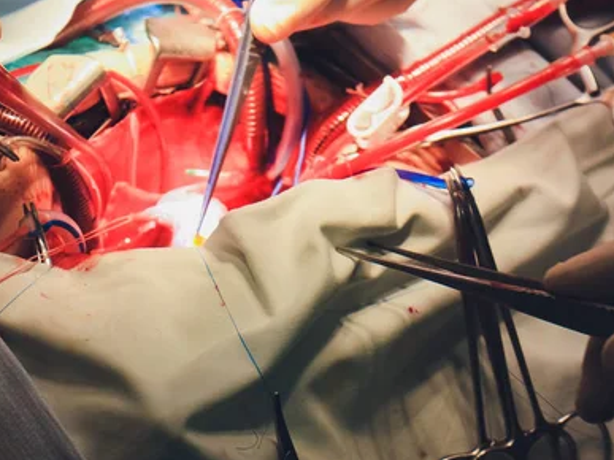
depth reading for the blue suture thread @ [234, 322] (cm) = 35.7
